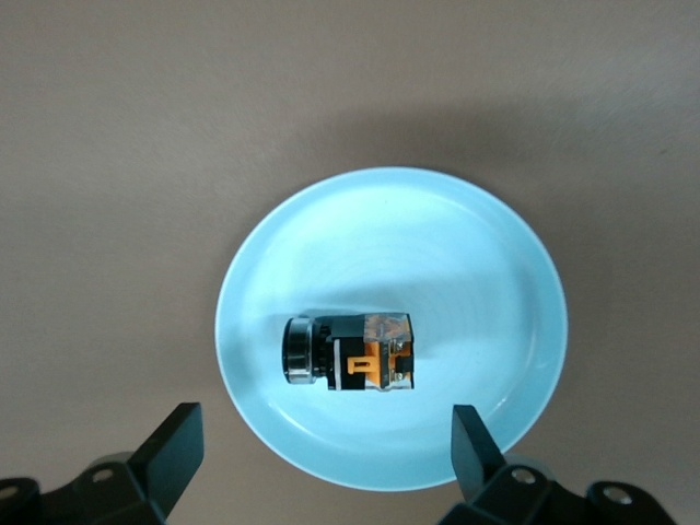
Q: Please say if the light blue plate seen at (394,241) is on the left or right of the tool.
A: right
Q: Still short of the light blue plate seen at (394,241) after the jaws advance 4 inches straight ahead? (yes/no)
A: no
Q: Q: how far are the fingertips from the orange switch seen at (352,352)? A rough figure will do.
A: 5 centimeters
